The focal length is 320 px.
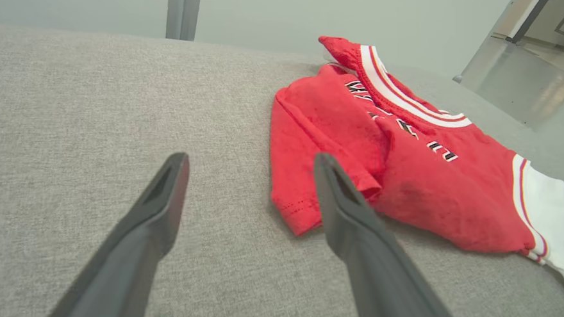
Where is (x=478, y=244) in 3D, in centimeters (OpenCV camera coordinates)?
(14.2, 6.2, 24.5)

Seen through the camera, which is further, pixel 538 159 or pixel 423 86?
pixel 423 86

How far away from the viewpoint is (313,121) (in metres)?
0.261

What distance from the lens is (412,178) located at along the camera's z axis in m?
0.210

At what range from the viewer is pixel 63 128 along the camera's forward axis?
200 mm

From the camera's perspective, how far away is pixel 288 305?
17.2 centimetres

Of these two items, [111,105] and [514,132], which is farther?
[514,132]

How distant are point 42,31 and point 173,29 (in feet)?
1.273

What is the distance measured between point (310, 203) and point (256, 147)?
0.073 metres

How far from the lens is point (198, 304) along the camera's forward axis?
154 mm

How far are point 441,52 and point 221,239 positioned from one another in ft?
3.667

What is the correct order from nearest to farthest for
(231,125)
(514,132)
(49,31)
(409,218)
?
(409,218), (231,125), (49,31), (514,132)

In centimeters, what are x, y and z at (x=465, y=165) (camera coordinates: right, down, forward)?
(16.3, 0.6, 30.0)

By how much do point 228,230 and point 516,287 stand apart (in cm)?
21.7

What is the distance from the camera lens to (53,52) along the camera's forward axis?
0.892 feet

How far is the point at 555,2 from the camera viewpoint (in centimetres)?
358.4

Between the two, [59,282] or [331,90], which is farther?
[331,90]

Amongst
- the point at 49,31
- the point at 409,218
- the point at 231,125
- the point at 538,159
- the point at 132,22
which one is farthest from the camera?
the point at 132,22

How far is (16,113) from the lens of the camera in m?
0.196

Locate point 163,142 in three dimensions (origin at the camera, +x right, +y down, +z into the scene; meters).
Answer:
(-0.087, -0.012, 0.221)

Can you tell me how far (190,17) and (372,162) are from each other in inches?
24.05

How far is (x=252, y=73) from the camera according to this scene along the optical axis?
1.178 ft

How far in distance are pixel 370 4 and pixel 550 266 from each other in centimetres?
75.0
